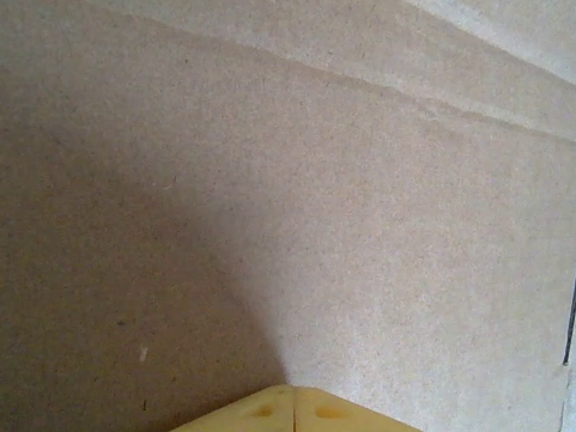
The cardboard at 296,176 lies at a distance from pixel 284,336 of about 3.1 cm.
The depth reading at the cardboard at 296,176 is 9.1 cm.
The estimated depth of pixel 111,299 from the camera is 7.0 cm.
